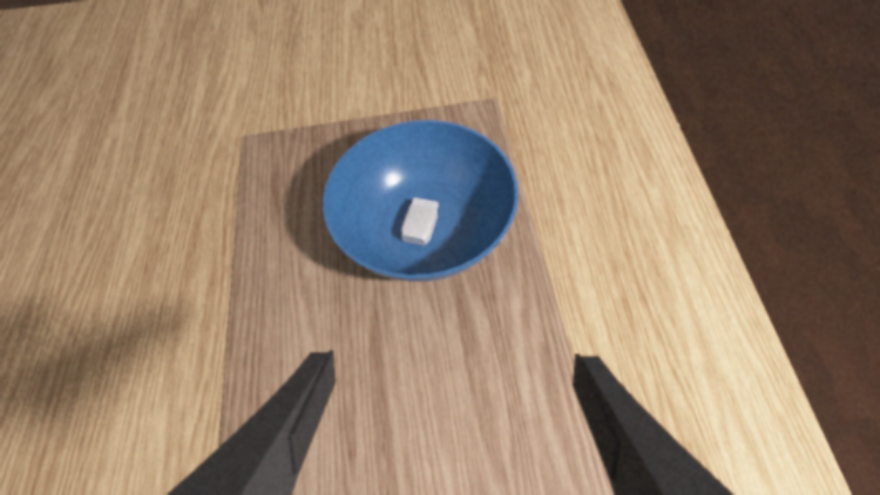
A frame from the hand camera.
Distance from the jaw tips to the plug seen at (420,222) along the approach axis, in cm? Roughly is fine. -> about 31 cm
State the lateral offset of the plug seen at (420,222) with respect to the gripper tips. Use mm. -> left by 31 mm
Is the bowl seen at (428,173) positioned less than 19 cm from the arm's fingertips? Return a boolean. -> false
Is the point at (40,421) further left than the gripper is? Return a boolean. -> true
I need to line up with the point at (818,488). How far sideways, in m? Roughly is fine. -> right by 0.25 m
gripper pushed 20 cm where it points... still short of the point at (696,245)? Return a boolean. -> true
